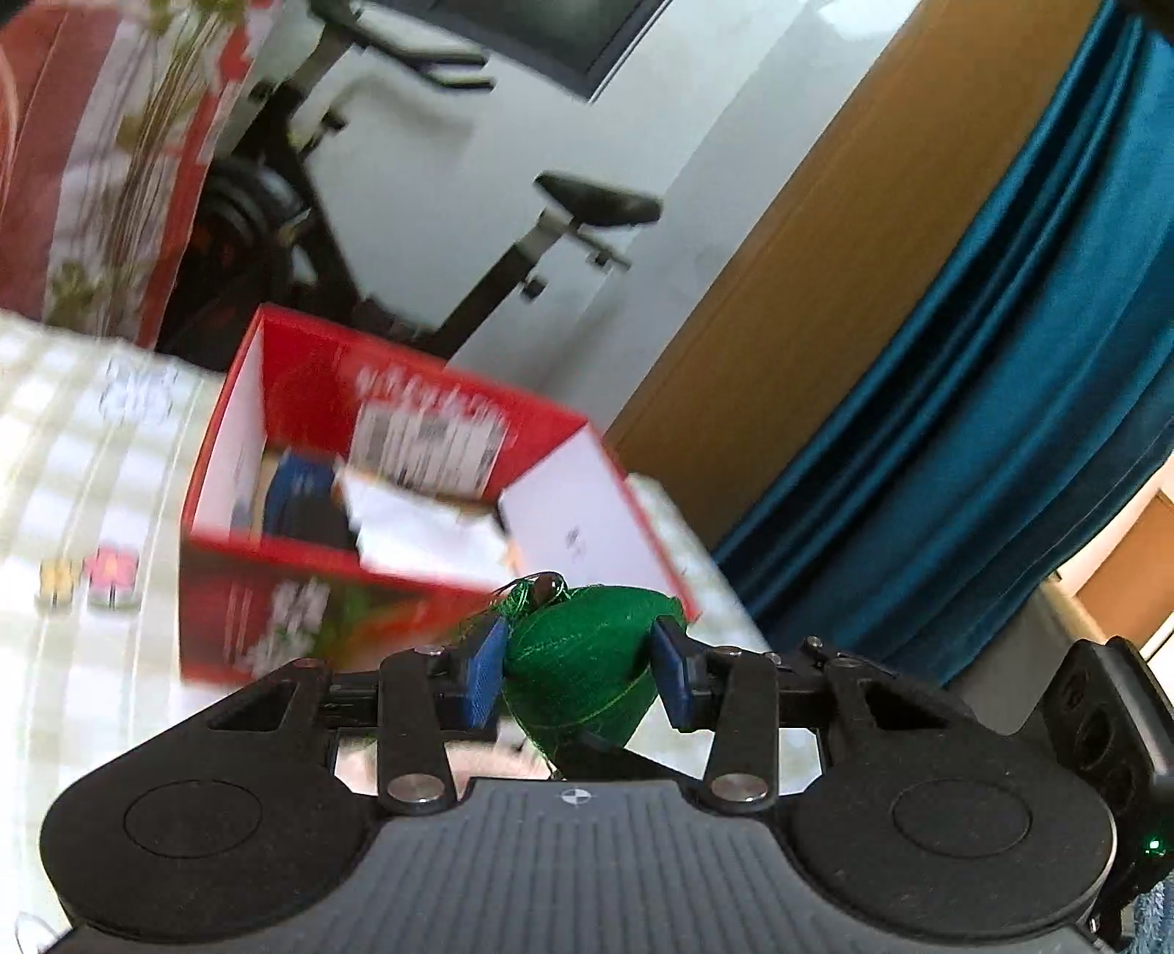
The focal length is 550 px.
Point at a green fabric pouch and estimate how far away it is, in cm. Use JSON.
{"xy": [584, 672], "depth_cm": 13.8}
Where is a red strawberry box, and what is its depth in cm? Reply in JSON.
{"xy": [243, 588], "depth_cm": 21.2}
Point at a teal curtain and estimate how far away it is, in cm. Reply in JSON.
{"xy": [991, 412], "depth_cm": 63.3}
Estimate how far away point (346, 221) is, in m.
1.114
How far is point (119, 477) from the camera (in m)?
0.298
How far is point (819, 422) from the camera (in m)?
0.898
